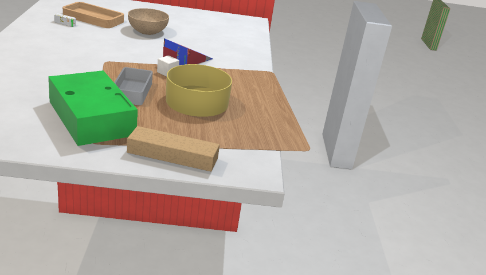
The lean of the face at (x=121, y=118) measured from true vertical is 0°.
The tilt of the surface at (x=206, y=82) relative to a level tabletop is 88°.
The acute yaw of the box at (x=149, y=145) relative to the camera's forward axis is 83°.
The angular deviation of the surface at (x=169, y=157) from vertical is 0°.
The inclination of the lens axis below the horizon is 30°.
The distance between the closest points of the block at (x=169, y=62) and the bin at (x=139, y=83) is 0.045 m.
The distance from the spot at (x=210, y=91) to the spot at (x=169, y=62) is 0.179 m.
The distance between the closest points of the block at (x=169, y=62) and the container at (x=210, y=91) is 0.055 m.
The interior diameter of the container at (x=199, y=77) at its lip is 0.118 m.
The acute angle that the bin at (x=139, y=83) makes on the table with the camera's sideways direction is 87°.
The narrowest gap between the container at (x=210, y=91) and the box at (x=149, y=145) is 0.120 m.
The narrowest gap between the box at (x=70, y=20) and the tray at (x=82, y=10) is 0.033 m.
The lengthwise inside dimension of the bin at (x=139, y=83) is 0.096 m.
